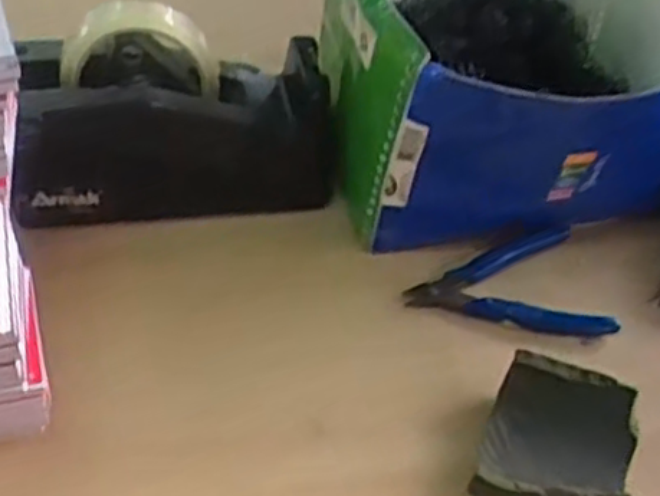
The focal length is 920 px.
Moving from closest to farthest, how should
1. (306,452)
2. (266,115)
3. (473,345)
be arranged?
(306,452), (473,345), (266,115)

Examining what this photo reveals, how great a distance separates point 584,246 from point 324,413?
220mm

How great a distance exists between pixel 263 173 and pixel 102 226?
4.56 inches

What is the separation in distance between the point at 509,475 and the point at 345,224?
0.225m

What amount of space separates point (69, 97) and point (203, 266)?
0.456ft

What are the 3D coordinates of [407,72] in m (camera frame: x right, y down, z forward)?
(0.043, -0.097, 0.522)

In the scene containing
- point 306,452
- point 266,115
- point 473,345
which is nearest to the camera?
point 306,452

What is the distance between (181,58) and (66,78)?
0.236ft

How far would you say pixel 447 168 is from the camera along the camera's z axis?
55.3 cm

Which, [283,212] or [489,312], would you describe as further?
[283,212]

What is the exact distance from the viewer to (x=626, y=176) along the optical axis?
590 millimetres

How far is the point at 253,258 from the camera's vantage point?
0.617m

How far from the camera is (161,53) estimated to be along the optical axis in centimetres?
56.8

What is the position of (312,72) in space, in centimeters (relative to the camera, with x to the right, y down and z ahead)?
(-1.1, -11.2, 59.7)

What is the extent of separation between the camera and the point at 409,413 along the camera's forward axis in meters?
0.513

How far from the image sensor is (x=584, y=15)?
75.1cm

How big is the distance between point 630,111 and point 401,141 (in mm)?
126

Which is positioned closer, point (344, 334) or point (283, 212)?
point (344, 334)

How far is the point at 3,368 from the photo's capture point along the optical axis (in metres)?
0.421

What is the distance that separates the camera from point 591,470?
47.3cm

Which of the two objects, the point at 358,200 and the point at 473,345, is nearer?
the point at 473,345

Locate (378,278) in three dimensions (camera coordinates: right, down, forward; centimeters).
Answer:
(3.1, 2.0, 59.2)

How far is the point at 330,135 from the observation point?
619 millimetres
